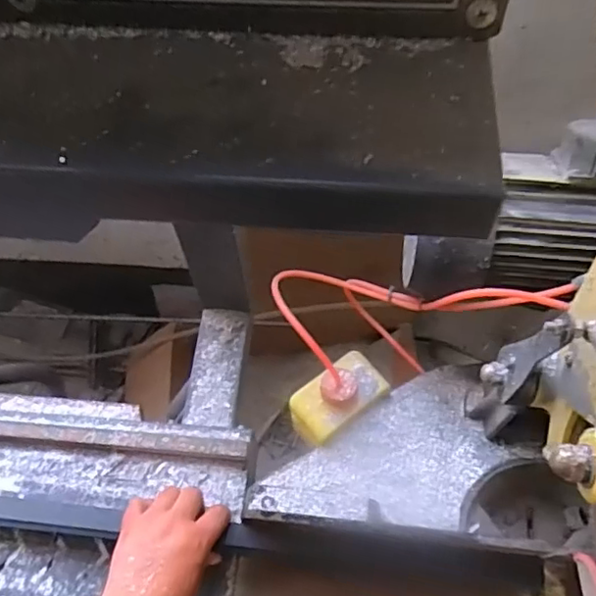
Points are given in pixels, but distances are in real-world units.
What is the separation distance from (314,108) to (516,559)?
524 millimetres

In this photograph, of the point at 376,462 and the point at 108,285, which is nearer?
the point at 376,462

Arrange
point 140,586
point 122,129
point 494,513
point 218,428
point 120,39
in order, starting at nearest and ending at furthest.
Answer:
1. point 122,129
2. point 120,39
3. point 140,586
4. point 494,513
5. point 218,428

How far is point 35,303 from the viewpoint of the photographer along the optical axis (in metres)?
1.376

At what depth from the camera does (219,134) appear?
7.48 inches

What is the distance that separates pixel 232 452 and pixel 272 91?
473 mm

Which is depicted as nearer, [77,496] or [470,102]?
[470,102]

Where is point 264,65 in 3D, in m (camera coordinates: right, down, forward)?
(-0.012, -0.082, 0.205)

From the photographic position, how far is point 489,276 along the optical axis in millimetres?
521

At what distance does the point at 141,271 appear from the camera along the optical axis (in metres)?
1.279

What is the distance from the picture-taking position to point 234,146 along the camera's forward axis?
0.188 m

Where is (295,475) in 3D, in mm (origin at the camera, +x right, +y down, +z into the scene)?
(-3, 185, 604)

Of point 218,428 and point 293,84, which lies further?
point 218,428

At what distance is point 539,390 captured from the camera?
0.484 metres

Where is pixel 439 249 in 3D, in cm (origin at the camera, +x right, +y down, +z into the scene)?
(12.5, -4.3, 51.4)

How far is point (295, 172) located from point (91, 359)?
1.276m

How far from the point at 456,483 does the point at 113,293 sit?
959 millimetres

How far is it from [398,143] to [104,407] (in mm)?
571

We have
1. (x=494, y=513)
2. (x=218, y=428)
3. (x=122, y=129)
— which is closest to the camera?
(x=122, y=129)

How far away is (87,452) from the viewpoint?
0.626 meters

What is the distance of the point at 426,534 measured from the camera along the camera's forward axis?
0.510 meters

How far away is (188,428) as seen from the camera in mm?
647

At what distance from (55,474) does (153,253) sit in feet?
2.105
